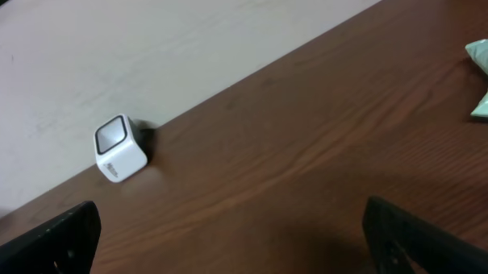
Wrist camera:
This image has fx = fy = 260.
(1) How far away is the pale green packet from the hand's fingertips? In centimetres, please.
Solution: From the end effector fingertips to the pale green packet it is 29.1cm.
